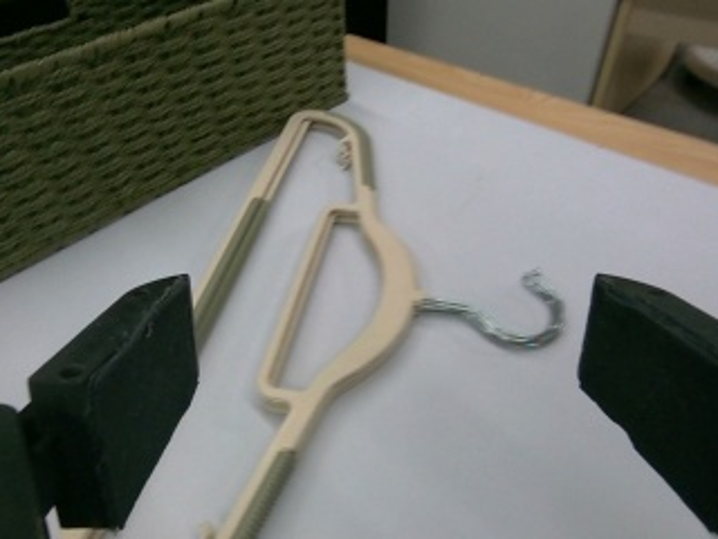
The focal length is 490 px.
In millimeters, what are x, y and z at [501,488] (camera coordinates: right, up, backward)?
(62, -96, -215)

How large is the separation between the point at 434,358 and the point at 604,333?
17.4 cm

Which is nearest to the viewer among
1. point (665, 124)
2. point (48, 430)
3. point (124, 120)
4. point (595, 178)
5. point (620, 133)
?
point (48, 430)

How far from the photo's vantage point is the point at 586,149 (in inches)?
15.51

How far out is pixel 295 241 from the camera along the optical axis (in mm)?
339

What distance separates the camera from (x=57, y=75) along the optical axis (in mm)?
291

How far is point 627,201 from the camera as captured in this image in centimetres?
34.6

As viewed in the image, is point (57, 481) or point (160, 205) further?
point (160, 205)

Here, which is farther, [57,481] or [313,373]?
[313,373]

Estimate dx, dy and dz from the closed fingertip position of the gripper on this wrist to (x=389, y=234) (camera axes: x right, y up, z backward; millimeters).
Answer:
(15, 30, -214)

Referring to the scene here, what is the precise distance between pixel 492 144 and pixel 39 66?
0.326 m

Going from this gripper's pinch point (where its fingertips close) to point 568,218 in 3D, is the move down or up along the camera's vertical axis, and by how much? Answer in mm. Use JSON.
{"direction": "up", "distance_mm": 41}

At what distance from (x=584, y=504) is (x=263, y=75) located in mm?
363

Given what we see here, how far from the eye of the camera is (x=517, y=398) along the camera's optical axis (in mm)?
245

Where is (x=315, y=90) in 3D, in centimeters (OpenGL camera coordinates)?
(-4.0, 16.2, -44.1)

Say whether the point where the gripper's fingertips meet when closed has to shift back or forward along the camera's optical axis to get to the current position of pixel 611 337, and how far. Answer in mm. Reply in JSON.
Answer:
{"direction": "back", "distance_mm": 20}

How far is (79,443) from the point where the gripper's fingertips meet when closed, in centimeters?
6.7

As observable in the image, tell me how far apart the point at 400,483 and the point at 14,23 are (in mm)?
549

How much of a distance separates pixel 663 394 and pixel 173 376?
3.29 inches

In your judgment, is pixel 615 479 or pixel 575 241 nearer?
pixel 615 479

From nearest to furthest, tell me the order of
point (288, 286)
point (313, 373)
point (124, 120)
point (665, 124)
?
point (313, 373), point (288, 286), point (124, 120), point (665, 124)

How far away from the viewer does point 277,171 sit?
1.269ft

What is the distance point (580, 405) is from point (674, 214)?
175mm

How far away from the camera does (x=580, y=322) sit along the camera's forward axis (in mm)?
276

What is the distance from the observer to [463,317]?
0.930 ft

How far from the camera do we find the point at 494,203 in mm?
354

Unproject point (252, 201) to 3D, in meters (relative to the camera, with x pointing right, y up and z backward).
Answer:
(-0.080, 0.051, -0.363)
